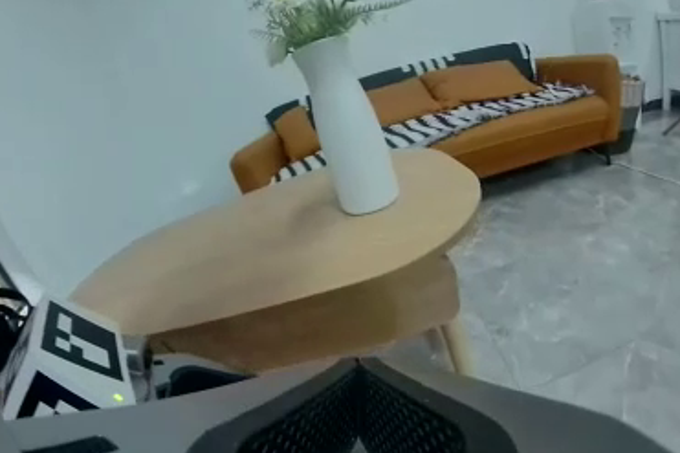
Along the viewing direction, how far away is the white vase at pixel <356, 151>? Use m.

0.351

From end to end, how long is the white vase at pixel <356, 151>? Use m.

0.227

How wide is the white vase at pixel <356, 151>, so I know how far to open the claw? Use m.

0.077

